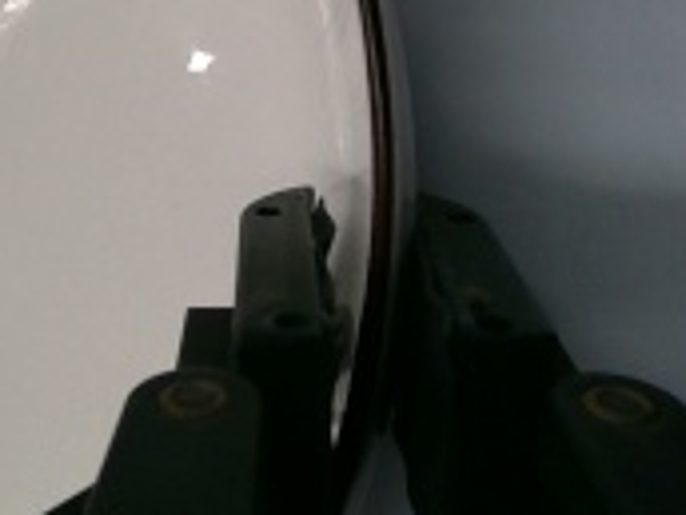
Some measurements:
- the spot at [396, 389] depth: 8cm.
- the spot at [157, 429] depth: 6cm.
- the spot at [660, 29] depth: 10cm.
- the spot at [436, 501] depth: 7cm.
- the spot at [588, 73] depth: 11cm.
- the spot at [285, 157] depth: 11cm.
